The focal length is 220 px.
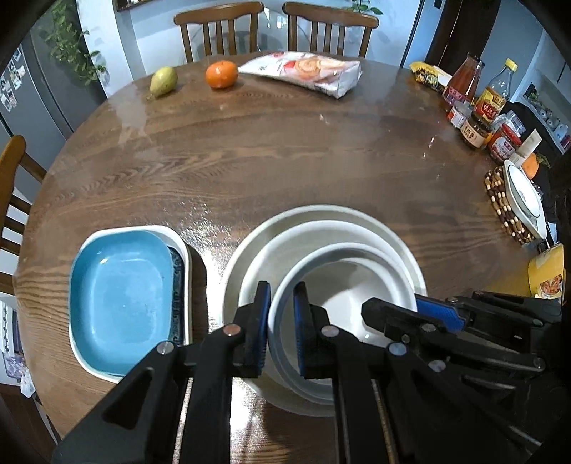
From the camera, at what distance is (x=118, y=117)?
0.991 feet

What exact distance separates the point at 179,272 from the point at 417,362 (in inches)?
6.60

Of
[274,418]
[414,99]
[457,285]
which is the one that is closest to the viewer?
[274,418]

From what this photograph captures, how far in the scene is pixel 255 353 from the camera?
0.07m

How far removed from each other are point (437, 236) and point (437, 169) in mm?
126

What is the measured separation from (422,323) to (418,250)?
0.15 meters

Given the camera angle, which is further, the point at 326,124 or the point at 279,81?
the point at 279,81

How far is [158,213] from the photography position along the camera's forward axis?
210 mm

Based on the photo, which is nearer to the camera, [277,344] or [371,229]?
[277,344]

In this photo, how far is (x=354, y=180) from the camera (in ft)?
0.80

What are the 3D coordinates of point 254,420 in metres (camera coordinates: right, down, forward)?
(-0.027, 0.155, 0.131)

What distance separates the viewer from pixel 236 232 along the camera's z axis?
0.21 metres

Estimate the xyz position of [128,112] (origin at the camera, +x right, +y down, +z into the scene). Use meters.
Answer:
(-0.322, -0.246, 0.306)

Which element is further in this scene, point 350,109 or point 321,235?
point 350,109

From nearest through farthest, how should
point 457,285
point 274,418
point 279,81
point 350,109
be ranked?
point 274,418, point 457,285, point 350,109, point 279,81

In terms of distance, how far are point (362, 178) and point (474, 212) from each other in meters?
0.20

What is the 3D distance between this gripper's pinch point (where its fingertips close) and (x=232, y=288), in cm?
3.5

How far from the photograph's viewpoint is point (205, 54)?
0.83 m

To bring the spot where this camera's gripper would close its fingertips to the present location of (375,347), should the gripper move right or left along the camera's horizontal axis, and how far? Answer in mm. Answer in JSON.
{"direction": "right", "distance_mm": 35}

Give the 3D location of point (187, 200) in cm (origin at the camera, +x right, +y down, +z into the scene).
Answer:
(-10.8, -3.7, 21.9)

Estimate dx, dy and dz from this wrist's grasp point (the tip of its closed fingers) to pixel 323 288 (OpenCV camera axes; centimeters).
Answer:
(2.4, -0.1, 0.4)

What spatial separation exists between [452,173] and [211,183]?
35.6 centimetres

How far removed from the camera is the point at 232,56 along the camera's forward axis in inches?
16.47

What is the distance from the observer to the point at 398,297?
11.3 cm

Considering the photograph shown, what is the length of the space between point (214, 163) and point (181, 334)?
191 millimetres

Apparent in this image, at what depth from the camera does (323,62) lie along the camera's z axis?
0.948 ft

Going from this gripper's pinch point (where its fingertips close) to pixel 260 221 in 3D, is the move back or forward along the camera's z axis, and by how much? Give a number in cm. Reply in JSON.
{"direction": "forward", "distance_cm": 8.1}
